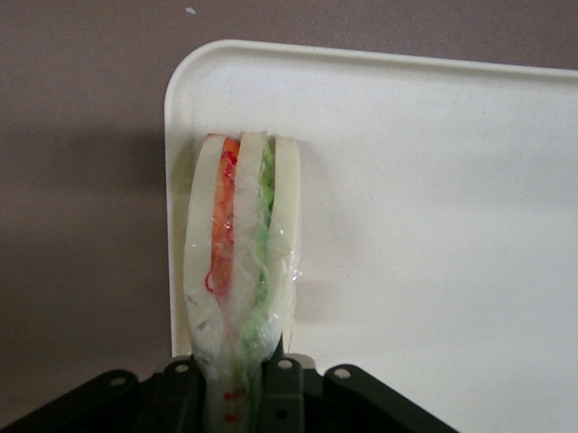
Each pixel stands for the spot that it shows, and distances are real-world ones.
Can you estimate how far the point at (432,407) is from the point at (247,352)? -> roughly 19.1cm
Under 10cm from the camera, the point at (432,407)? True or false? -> false
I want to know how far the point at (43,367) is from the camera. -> roughly 22.9cm
